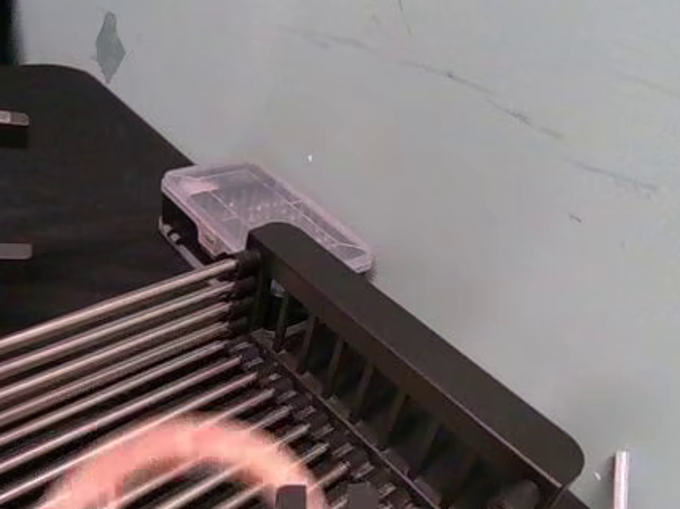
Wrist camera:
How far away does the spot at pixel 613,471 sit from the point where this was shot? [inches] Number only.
13.7
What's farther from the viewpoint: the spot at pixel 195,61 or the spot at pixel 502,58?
spot at pixel 195,61
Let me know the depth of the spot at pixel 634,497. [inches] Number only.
13.5
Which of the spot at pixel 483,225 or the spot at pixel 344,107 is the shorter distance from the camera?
spot at pixel 483,225
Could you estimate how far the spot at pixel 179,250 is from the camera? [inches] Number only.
18.7
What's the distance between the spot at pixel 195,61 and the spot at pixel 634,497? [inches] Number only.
19.1
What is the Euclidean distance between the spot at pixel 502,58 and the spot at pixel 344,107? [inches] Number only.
5.1
